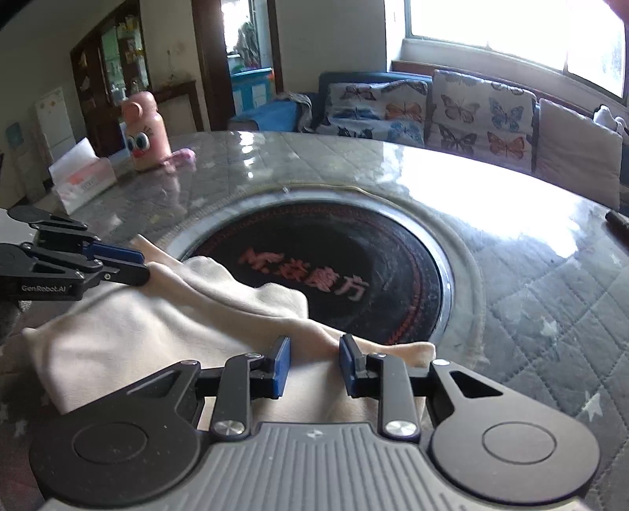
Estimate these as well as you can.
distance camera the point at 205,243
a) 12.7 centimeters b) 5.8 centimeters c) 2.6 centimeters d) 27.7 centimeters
d
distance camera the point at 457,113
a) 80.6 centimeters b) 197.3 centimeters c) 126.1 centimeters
c
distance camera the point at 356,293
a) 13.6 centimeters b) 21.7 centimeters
b
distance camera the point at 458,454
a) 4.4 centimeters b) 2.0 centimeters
a
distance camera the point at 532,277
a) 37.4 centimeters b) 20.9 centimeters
b
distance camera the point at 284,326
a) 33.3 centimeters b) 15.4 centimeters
b
